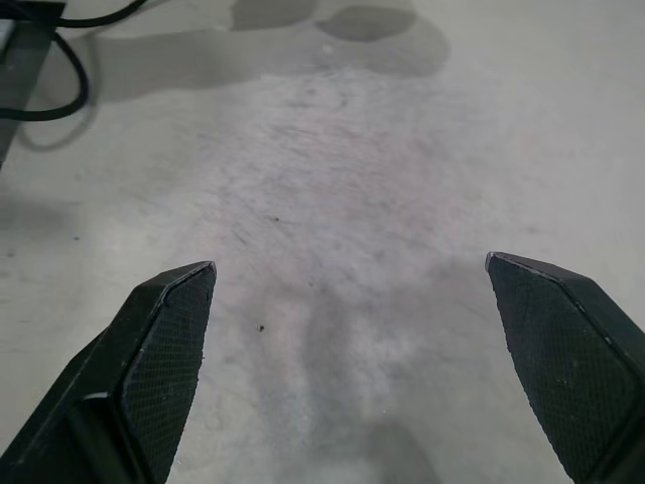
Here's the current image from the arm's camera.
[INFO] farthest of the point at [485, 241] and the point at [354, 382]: the point at [485, 241]
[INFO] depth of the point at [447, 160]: 25 cm
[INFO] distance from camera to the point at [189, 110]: 25 cm
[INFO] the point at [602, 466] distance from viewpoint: 6 cm
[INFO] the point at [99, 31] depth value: 28 cm
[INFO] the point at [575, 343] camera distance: 7 cm
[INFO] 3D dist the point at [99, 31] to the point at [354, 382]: 30 cm
